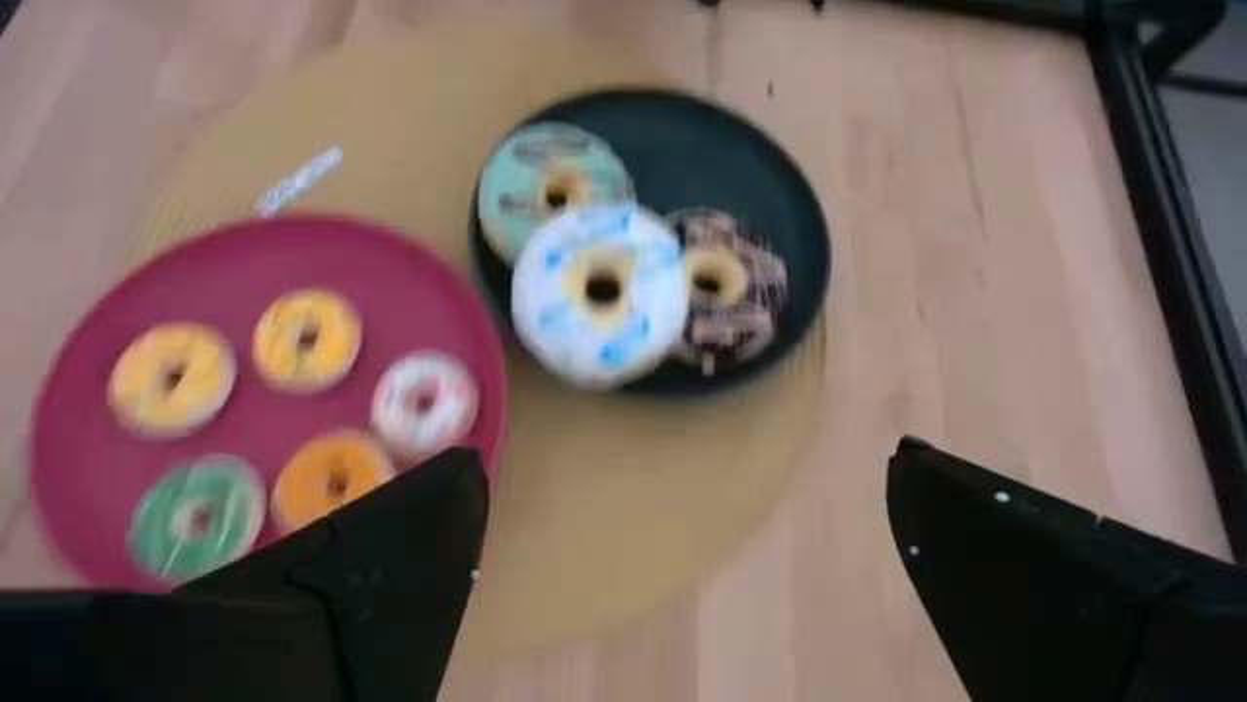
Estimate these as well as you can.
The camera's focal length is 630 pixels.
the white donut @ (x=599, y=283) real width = 83 millimeters
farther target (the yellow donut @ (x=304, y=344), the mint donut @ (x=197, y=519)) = the yellow donut
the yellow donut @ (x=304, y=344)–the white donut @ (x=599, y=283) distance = 152 millimeters
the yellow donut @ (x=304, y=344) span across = 51 millimeters
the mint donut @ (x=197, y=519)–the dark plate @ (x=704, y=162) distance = 324 millimeters
